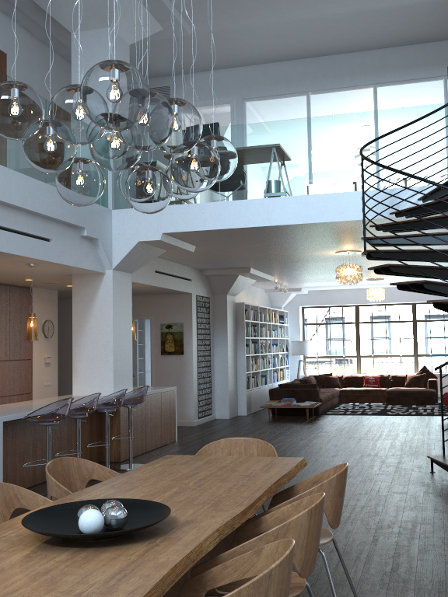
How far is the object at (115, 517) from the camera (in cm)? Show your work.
Edges: (115, 506), (115, 530)
Real size ≈ 9.7 cm
Size in pixels = 530 - 506 = 24 px
Focal length ≈ 690 px
Distance from the camera = focal length · real size / size in pixels = 690 · 9.7 / 24 = 278.9 cm
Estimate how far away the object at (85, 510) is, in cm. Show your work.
Edges: (77, 515), (96, 506)
Real size ≈ 8.8 cm
Size in pixels = √((96 - 77)² + (515 - 506)²) = 21 px
Distance from the camera = focal length · real size / size in pixels = 690 · 8.8 / 21 = 289.1 cm
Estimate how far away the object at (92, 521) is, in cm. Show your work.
Edges: (78, 521), (104, 521)
Real size ≈ 10.3 cm
Size in pixels = 104 - 78 = 26 px
Distance from the camera = focal length · real size / size in pixels = 690 · 10.3 / 26 = 273.3 cm
